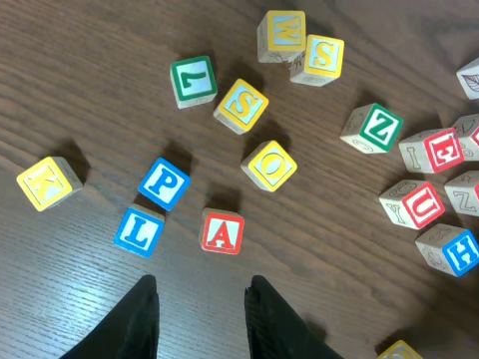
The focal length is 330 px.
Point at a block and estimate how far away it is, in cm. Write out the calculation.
Position in the image: (50, 182)
Opposite edges: (27, 196), (71, 167)
Size in the image = √((71 − 27)² + (196 − 167)²) = 53 px
Physical size ≈ 3.7 cm
Depth = focal length × physical size ÷ size in the image = 330 × 3.7 ÷ 53 = 23.0 cm
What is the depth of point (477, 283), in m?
0.304
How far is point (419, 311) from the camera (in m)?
0.300
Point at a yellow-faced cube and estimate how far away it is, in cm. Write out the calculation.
Position in the image: (269, 166)
Opposite edges: (254, 151), (285, 181)
Size in the image = √((285 − 254)² + (181 − 151)²) = 43 px
Physical size ≈ 3.3 cm
Depth = focal length × physical size ÷ size in the image = 330 × 3.3 ÷ 43 = 25.3 cm
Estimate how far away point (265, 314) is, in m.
0.070
